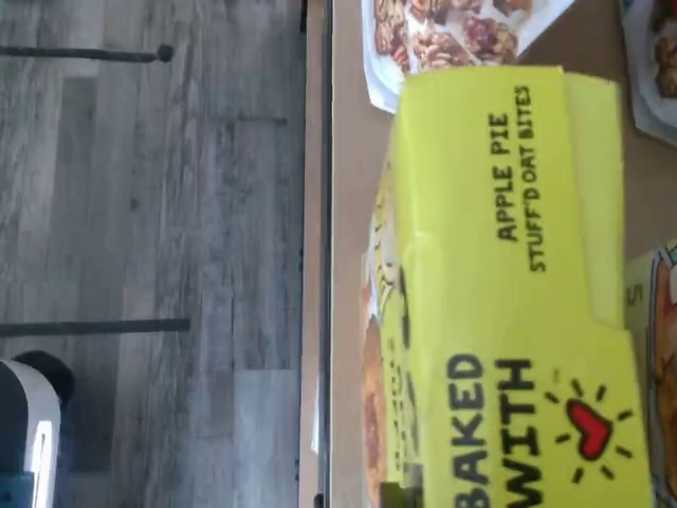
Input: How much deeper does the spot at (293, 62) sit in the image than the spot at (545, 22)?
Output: 92.1 cm
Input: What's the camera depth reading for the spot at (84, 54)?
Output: 109.4 cm
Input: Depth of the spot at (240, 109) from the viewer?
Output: 109.0 cm
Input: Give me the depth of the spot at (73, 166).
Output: 103.8 cm
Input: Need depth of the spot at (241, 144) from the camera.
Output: 107.3 cm
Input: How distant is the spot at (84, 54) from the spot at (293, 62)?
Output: 35.5 cm
